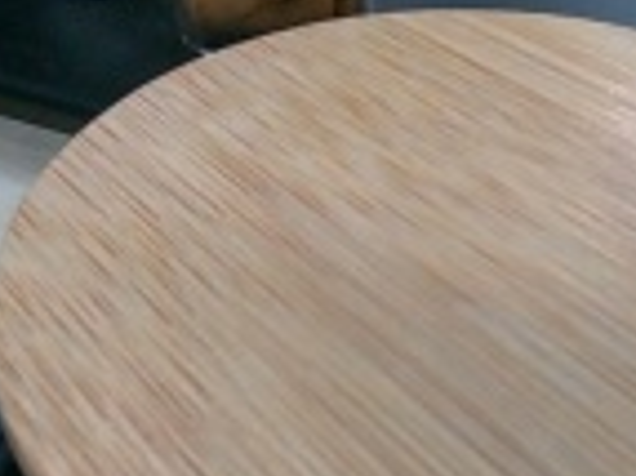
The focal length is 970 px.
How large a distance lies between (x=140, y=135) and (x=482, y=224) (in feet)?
0.11

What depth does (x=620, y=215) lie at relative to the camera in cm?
7.9

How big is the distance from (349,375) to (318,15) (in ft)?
0.82

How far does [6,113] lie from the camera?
1.032 feet

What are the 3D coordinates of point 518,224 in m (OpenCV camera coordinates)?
(0.016, -0.001, 0.079)

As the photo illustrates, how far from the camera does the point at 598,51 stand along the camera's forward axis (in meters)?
0.10

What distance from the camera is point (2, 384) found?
0.07 meters

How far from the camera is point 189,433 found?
6.5cm

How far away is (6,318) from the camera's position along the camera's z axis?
0.07 metres

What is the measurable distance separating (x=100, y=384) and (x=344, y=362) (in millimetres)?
17

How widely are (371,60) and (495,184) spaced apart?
26mm

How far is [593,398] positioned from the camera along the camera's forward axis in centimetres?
6.5

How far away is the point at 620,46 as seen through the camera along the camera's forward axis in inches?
3.99

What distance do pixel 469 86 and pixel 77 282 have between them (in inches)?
1.67

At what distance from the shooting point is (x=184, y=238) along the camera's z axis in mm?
80

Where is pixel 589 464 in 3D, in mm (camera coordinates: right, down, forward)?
(17, 15, 61)

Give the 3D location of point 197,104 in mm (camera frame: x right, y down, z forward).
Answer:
(-12, -13, 96)
